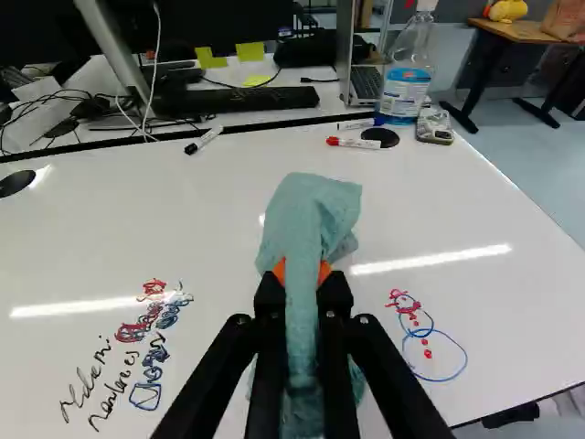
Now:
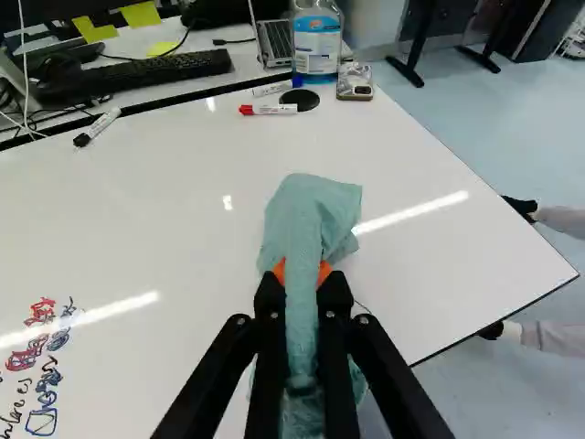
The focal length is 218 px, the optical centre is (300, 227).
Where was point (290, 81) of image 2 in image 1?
[372, 120]
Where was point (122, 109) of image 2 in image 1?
[224, 127]
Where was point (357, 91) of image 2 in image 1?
[437, 135]
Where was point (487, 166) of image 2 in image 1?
hidden
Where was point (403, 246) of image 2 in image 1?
[493, 290]
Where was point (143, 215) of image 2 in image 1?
[243, 220]
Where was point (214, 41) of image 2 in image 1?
[301, 79]
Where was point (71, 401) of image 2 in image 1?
[176, 379]
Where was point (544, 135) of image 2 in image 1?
out of view
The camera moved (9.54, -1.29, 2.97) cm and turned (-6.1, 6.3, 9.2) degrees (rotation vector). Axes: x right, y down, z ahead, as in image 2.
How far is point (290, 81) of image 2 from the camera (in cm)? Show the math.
In image 1: (372, 120)
Lens distortion: small
With the camera's turn undone = (372, 120) rotated by (6.1, -6.3, -9.2) degrees = (330, 84)
Disparity in x = 330 - 290 = 40 px
Pixels from centre = 330 - 300 = 30 px
Depth = (focal length · move right - pixels from centre · move ahead) / disparity = (218 · 9.54 - 30 · 2.97) / 40 = (2079.72 - 89.1) / 40 = 1990.62 / 40 = 49.8 cm
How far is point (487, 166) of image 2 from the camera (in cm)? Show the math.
In image 1: hidden, so can't triangulate
Depth ≈ 147.8 cm
